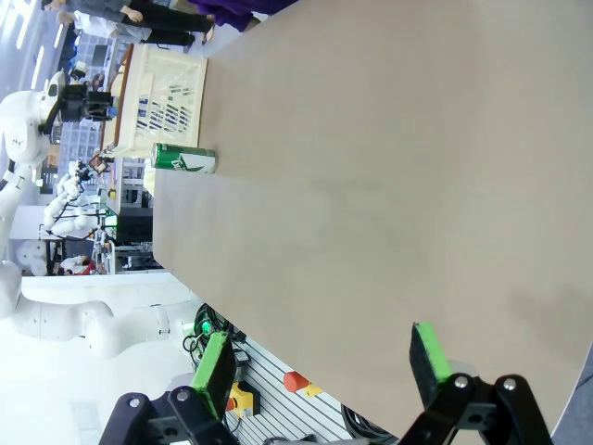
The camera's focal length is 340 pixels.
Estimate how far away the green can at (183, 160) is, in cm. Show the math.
True span ≈ 4.6 cm
Endpoints: (182, 171), (185, 147)
Span in the image = √((185 − 182)² + (171 − 147)²) = 24 px
Distance from the camera = focal length × true span / span in the image = 340 × 4.6 / 24 = 65.2 cm
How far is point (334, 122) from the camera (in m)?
0.389
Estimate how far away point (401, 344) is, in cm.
31.1
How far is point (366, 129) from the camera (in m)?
0.347
